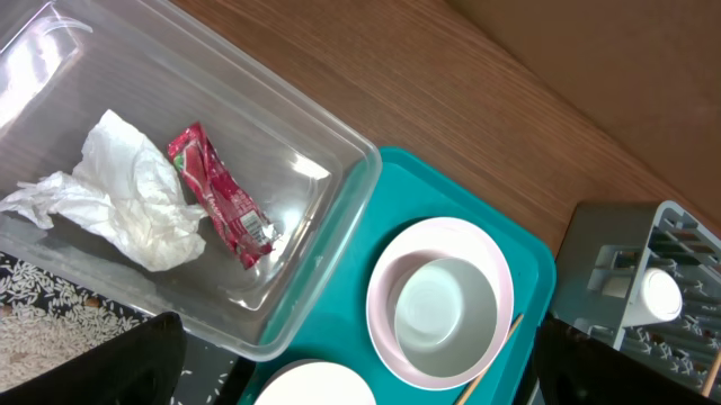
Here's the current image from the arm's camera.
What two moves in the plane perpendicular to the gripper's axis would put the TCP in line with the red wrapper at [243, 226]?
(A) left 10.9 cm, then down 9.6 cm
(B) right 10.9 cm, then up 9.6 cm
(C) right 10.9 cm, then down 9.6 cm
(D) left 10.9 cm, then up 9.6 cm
A

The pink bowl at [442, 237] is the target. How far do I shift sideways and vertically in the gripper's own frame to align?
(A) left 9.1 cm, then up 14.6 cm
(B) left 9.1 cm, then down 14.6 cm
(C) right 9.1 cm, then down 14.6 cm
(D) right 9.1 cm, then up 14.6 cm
C

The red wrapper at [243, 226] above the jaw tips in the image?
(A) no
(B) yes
B

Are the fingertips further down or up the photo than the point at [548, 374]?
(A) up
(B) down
A

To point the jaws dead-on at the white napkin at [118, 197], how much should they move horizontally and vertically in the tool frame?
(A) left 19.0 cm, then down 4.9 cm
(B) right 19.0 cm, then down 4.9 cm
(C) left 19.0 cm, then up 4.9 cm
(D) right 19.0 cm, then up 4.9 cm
A

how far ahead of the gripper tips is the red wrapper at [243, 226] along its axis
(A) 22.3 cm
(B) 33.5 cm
A

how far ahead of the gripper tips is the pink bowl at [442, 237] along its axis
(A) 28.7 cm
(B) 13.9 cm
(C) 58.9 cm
A

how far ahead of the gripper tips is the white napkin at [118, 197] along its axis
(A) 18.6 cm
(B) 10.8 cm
A

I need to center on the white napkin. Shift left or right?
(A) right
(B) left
B

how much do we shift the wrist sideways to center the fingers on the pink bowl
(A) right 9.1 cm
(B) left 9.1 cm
A

